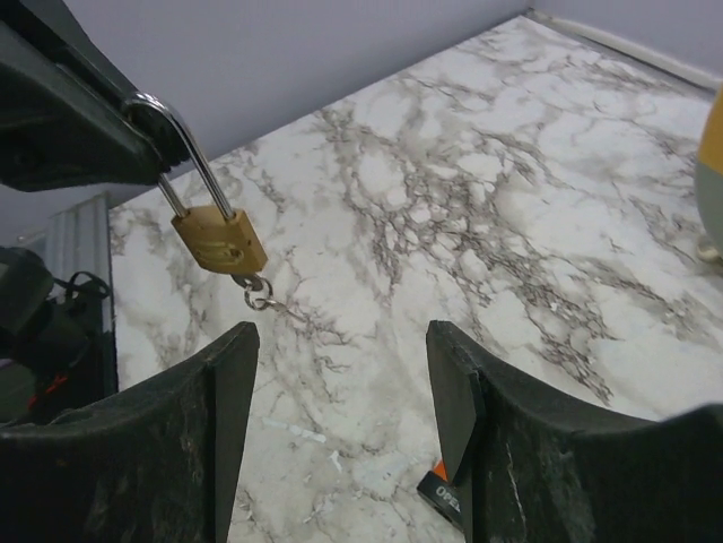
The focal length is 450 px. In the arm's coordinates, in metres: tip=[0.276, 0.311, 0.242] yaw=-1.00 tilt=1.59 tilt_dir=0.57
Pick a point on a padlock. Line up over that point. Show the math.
Padlock: at (217, 232)
Spot straight below the gripper: (418, 493)
Gap right in the image: about -0.042 m
Gap up in the image: about 0.036 m
Image right, in the arm's axes = (cos(yaw), sin(yaw)) = (cos(-1.00), sin(-1.00)) = (0.540, -0.841)
Image up, in the arm's axes = (-sin(yaw), cos(yaw)) = (0.841, 0.540)
Move = gap right * image right + gap up * image up = -0.042 * (0.540, -0.841) + 0.036 * (0.841, 0.540) = (0.008, 0.055) m
New position = tip + move = (0.276, 0.311) + (0.008, 0.055) = (0.284, 0.366) m
Length of the move = sqrt(0.008^2 + 0.055^2) = 0.056 m
Lined up already (within 0.02 m)? 0.056 >= 0.02, so no
